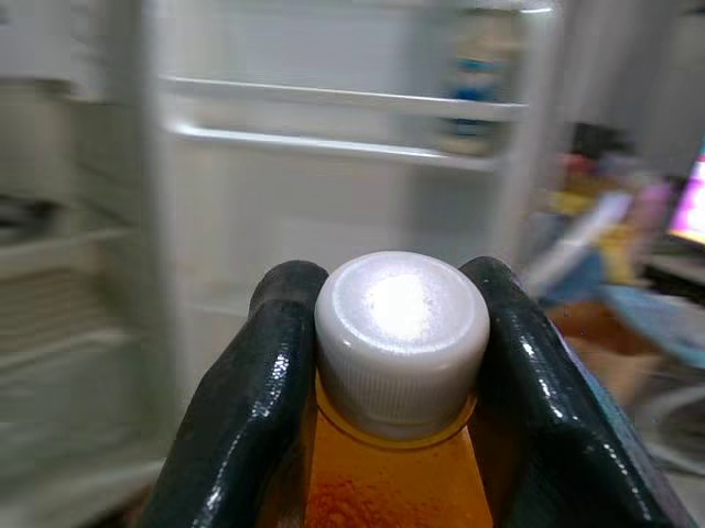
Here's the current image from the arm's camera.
- Identify whichever of the point at 23,217 and the white ribbed cap at pixel 399,364 lies farther from the camera.
- the point at 23,217
- Which one is farther, camera-wise: the point at 440,439 or the point at 500,53?
- the point at 500,53
- Camera-to-point at 253,39 range?
- about 445 millimeters
